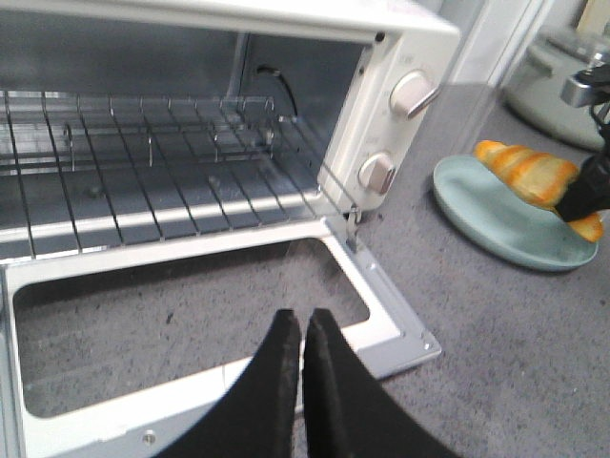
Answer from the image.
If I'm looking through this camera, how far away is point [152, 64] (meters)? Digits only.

0.493

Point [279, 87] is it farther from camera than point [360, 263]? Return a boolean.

true

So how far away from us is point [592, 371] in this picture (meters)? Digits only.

0.407

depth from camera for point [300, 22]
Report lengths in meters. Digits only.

0.295

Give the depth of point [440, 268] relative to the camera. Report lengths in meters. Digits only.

0.466

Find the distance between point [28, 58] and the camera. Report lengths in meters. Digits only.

0.431

